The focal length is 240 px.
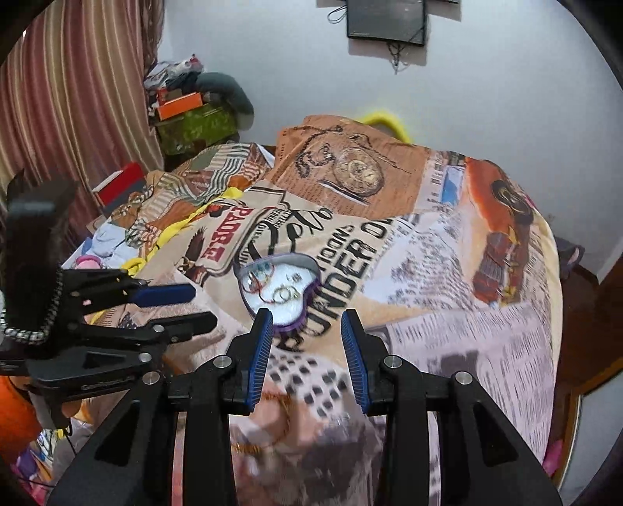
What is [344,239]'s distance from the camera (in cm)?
35.0

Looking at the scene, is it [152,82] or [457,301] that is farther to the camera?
[152,82]

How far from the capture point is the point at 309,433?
0.16m

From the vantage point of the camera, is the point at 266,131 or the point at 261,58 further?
the point at 266,131

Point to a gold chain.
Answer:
(282, 400)

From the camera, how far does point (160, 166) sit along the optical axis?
1.48 meters

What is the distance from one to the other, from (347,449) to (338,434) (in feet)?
0.05

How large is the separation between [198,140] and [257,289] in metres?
1.13

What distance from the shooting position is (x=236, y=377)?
7.3cm

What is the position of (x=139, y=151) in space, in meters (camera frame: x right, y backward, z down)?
(-1.193, -1.324, -0.772)

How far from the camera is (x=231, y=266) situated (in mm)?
332

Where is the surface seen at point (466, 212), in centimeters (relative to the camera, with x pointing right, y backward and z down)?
(34.1, -41.4, -9.4)

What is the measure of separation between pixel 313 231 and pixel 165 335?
11.50 inches

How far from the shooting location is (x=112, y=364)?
0.09 meters

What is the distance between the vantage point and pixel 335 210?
504mm

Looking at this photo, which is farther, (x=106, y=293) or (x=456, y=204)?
(x=456, y=204)

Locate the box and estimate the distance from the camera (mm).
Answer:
[278, 292], 280 mm

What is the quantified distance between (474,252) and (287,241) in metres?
0.32

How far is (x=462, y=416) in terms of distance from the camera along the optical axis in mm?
47
